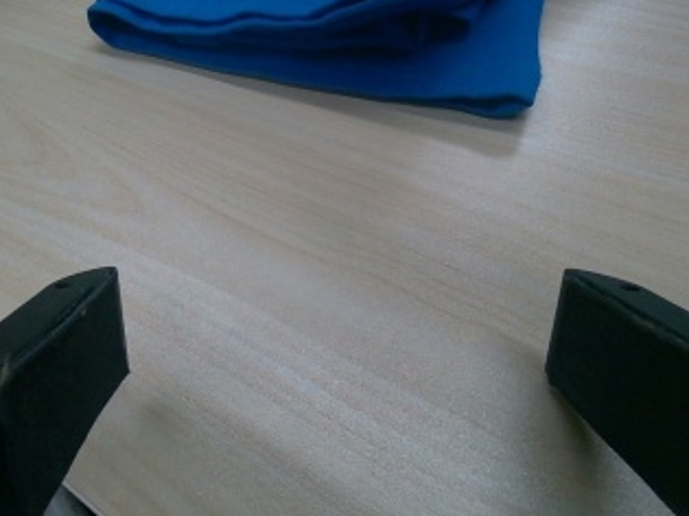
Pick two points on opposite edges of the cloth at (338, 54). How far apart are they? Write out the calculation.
True size ~ 14.8 cm
Endpoints: (141, 54), (539, 54)
Size in the image = 539 - 141 = 398 px
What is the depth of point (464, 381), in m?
0.10
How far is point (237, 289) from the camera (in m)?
0.12
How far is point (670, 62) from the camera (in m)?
0.16
